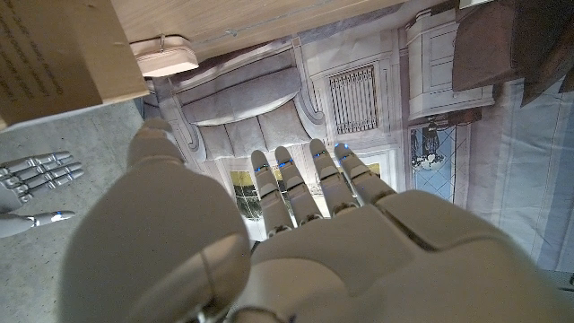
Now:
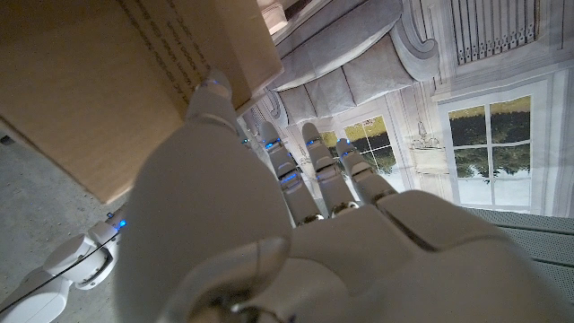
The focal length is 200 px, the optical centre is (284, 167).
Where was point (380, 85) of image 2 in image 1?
[287, 138]
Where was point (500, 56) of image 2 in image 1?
[360, 133]
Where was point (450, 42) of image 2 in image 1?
[332, 117]
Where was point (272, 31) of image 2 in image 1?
[180, 68]
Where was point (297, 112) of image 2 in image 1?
[216, 149]
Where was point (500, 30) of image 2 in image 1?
[358, 116]
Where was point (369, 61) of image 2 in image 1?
[279, 117]
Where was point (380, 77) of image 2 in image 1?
[287, 131]
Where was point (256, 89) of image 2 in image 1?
[111, 102]
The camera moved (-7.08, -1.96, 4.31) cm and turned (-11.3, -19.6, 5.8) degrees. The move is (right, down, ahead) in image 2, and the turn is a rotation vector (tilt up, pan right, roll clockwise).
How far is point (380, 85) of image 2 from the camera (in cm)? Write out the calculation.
Same point in image 1: (287, 138)
Lens distortion: small, but non-square pixels can throw off triangulation
Depth ≈ 68.7 cm
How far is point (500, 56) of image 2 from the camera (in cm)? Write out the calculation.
Same point in image 1: (360, 133)
Lens distortion: small, but non-square pixels can throw off triangulation
Depth ≈ 49.7 cm
